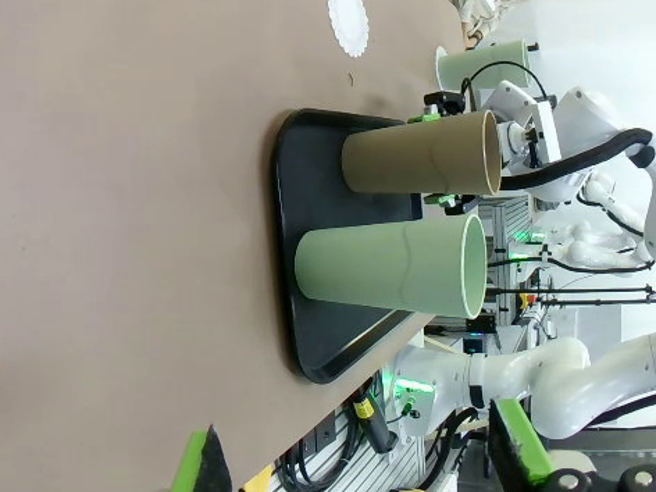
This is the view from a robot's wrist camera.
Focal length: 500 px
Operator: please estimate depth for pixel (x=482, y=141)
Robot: approximately 0.440 m
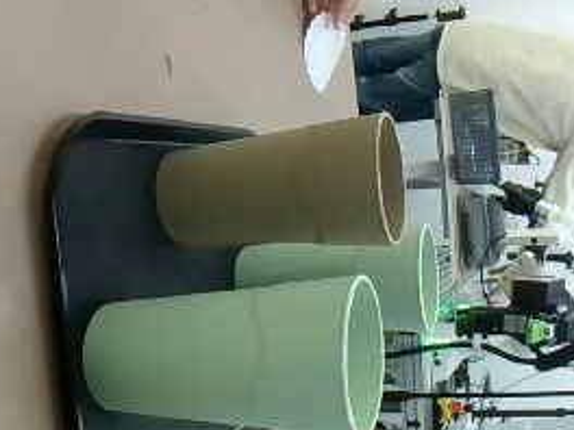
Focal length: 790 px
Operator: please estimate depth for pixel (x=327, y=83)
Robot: approximately 0.979 m
